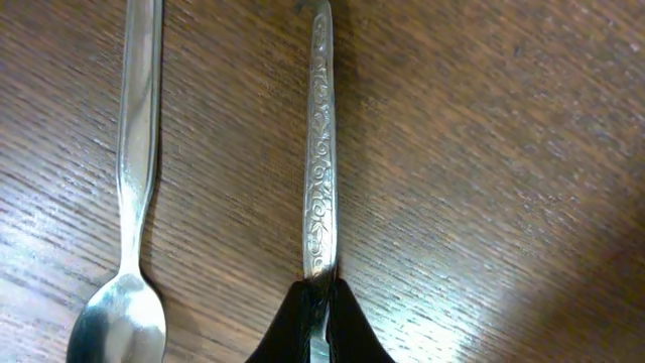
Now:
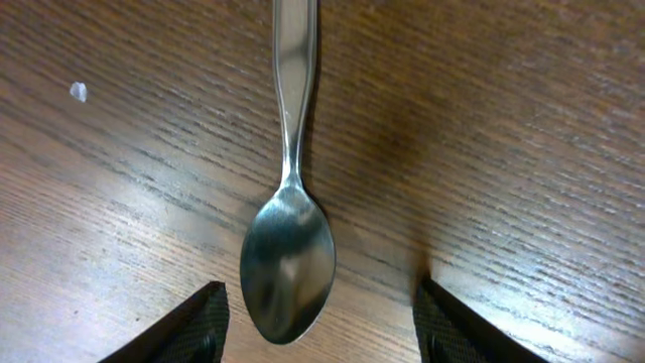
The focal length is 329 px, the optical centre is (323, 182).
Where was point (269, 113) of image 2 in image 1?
[113, 208]
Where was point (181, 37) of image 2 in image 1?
[27, 131]
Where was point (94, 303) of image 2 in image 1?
out of view
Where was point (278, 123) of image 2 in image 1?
[121, 216]
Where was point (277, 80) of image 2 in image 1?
[121, 181]
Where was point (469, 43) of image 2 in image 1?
[281, 176]
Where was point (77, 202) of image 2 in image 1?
out of view
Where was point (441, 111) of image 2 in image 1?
[262, 223]
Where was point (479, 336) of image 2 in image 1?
on the gripper
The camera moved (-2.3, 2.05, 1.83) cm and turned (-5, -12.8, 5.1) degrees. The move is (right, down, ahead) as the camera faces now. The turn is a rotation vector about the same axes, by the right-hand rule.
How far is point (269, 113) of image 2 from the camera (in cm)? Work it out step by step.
In image 1: (113, 208)
Lens distortion: small
Without the rotation = (113, 208) rotated by (5, 12.8, -5.1) degrees = (207, 191)
Parallax in y = 191 - 113 = 78 px
Pixels from centre = 191 - 182 = 9 px
Depth = (focal length * move down - pixels from centre * move ahead) / parallax = (329 * 2.05 - 9 * 1.83) / 78 = (674.45 - 16.47) / 78 = 657.98 / 78 = 8.4 cm
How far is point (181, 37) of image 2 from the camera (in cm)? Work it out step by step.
In image 1: (27, 131)
Lens distortion: small
Without the rotation = (27, 131) rotated by (5, 12.8, -5.1) degrees = (133, 131)
Parallax in y = 131 - 37 = 94 px
Pixels from centre = 131 - 182 = -51 px
Depth = (focal length * move down - pixels from centre * move ahead) / parallax = (329 * 2.05 - (-51) * 1.83) / 94 = (674.45 - (-93.33)) / 94 = 767.78 / 94 = 8.2 cm
